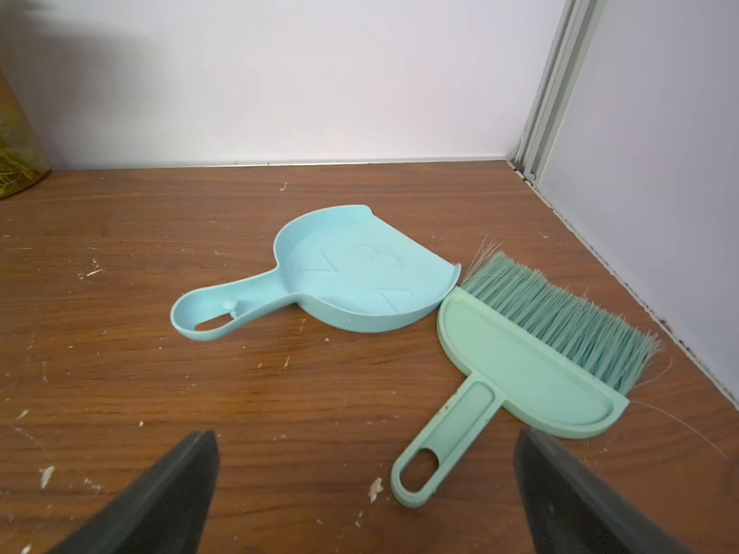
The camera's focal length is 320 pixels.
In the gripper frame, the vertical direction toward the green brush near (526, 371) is down.
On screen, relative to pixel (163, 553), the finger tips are higher.
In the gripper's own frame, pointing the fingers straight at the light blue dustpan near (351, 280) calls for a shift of 0.3cm to the left and 4.0cm down.
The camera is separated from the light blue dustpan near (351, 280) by 26.4cm.
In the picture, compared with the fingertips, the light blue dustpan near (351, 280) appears higher.
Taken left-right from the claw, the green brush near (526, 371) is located 10.7cm to the right.
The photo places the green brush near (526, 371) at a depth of 20.5cm.
